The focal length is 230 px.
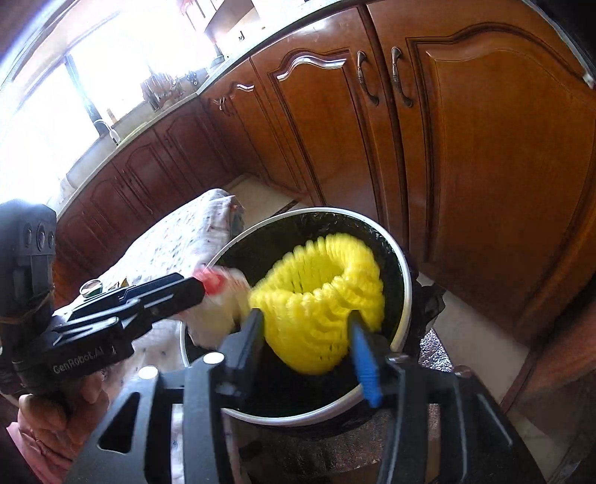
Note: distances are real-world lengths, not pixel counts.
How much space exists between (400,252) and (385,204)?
1.554 feet

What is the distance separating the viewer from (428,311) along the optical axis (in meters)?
0.17

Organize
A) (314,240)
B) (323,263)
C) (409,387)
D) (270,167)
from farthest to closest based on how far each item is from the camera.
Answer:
(270,167) > (314,240) > (323,263) > (409,387)

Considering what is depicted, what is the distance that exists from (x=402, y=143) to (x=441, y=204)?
0.506 ft

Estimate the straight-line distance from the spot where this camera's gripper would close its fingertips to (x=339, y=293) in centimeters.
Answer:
2.5

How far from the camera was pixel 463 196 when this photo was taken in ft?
1.19

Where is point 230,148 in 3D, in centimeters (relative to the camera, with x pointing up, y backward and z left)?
(72.3, -140.2, 49.5)

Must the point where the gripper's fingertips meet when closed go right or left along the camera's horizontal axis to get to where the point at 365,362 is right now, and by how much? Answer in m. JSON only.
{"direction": "right", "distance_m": 0.024}

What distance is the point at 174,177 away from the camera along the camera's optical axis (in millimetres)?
1365

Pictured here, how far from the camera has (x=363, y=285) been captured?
0.14m

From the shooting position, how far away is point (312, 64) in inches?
15.62

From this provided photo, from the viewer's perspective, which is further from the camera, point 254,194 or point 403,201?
point 254,194

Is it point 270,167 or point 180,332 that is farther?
point 270,167

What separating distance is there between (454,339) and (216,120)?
161.3cm

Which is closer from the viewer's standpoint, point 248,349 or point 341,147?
point 248,349

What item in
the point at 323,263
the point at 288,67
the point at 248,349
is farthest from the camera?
the point at 288,67

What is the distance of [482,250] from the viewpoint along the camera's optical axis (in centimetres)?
39.1

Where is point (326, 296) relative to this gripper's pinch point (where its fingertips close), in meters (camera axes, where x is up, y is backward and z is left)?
(0.012, -0.003, -0.013)

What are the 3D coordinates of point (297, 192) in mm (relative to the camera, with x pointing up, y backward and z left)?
(287, -1038, 25)

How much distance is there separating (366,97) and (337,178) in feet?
1.11

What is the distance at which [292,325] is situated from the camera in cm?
12.8

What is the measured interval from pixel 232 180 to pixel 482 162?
1.63m

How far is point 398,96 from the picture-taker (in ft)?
1.06

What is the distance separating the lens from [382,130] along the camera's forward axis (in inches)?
16.22

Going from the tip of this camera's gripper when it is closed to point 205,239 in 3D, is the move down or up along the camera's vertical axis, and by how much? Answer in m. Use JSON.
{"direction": "up", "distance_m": 0.059}

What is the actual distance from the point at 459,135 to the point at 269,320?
0.41 m

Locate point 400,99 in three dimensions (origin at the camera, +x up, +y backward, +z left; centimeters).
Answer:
(28.6, -32.5, -17.9)
